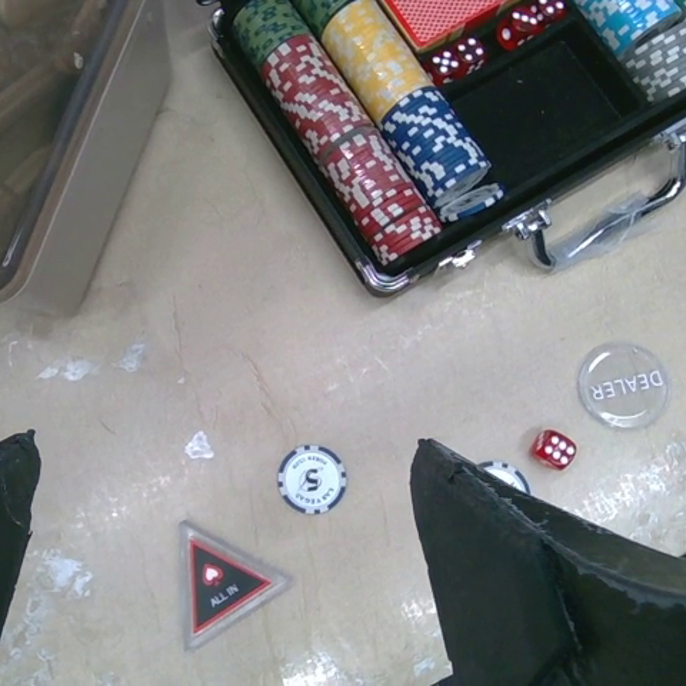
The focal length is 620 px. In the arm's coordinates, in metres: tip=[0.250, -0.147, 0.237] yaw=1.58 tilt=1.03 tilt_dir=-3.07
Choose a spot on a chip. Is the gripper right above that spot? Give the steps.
Chip: at (312, 479)
Spot straight below the gripper: (274, 459)
Offset right in the image ≈ 0.022 m
Offset up in the image ≈ -0.011 m
Image right, in the arm's axes = (cos(yaw), sin(yaw)) = (cos(1.58), sin(1.58)) = (-0.009, 1.000)
Image up, in the arm's axes = (-sin(yaw), cos(yaw)) = (-1.000, -0.009)
Move = offset right × image right + offset up × image up = 0.022 × (-0.009, 1.000) + (-0.011) × (-1.000, -0.009) = (0.011, 0.022) m
New position = tip + move = (0.250, -0.147) + (0.011, 0.022) = (0.261, -0.125) m
Length of the move = √(0.011² + 0.022²) = 0.025 m
Lined up (within 0.02 m)? 0.025 ≥ 0.02, so no
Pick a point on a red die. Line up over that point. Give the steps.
Red die: at (553, 449)
Spot straight below the gripper: (274, 459)
Offset right in the image ≈ 0.158 m
Offset up in the image ≈ 0.007 m
Image right, in the arm's axes = (cos(yaw), sin(yaw)) = (cos(1.58), sin(1.58)) = (-0.009, 1.000)
Image up, in the arm's axes = (-sin(yaw), cos(yaw)) = (-1.000, -0.009)
Move = offset right × image right + offset up × image up = 0.158 × (-0.009, 1.000) + 0.007 × (-1.000, -0.009) = (-0.008, 0.158) m
New position = tip + move = (0.250, -0.147) + (-0.008, 0.158) = (0.242, 0.011) m
Length of the move = √((-0.008)² + 0.158²) = 0.158 m
Lined up before the move (within 0.02 m)? 0.158 ≥ 0.02, so no
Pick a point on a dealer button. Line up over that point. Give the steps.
Dealer button: at (623, 385)
Spot straight below the gripper: (274, 459)
Offset right in the image ≈ 0.206 m
Offset up in the image ≈ 0.044 m
Image right, in the arm's axes = (cos(yaw), sin(yaw)) = (cos(1.58), sin(1.58)) = (-0.009, 1.000)
Image up, in the arm's axes = (-sin(yaw), cos(yaw)) = (-1.000, -0.009)
Move = offset right × image right + offset up × image up = 0.206 × (-0.009, 1.000) + 0.044 × (-1.000, -0.009) = (-0.046, 0.206) m
New position = tip + move = (0.250, -0.147) + (-0.046, 0.206) = (0.204, 0.059) m
Length of the move = √((-0.046)² + 0.206²) = 0.211 m
Lined up before the move (within 0.02 m)? 0.211 ≥ 0.02, so no
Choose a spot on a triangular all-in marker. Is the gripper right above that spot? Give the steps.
Triangular all-in marker: at (222, 583)
Spot straight below the gripper: (274, 459)
Offset right in the image ≈ -0.030 m
Offset up in the image ≈ -0.071 m
Image right, in the arm's axes = (cos(yaw), sin(yaw)) = (cos(1.58), sin(1.58)) = (-0.009, 1.000)
Image up, in the arm's axes = (-sin(yaw), cos(yaw)) = (-1.000, -0.009)
Move = offset right × image right + offset up × image up = -0.030 × (-0.009, 1.000) + (-0.071) × (-1.000, -0.009) = (0.071, -0.029) m
New position = tip + move = (0.250, -0.147) + (0.071, -0.029) = (0.321, -0.176) m
Length of the move = √(0.071² + (-0.029)²) = 0.077 m
Lined up (within 0.02 m)? 0.077 ≥ 0.02, so no
